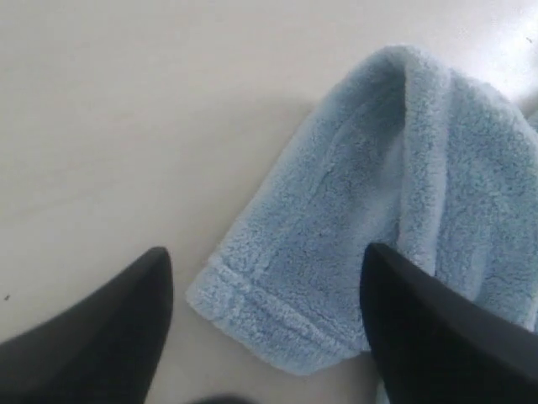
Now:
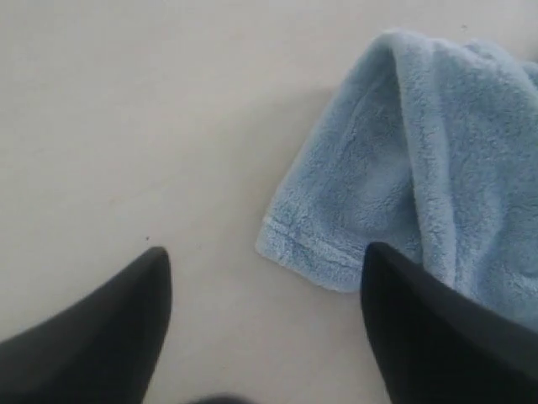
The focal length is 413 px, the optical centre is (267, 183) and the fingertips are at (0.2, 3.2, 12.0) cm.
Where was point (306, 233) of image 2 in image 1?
[264, 288]
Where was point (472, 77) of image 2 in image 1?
[488, 117]
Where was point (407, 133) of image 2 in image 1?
[406, 167]
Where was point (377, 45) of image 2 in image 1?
[381, 58]
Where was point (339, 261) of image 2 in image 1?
[299, 329]
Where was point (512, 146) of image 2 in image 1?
[512, 207]
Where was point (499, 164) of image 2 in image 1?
[495, 225]
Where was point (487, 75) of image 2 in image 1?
[503, 118]
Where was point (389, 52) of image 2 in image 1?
[395, 68]
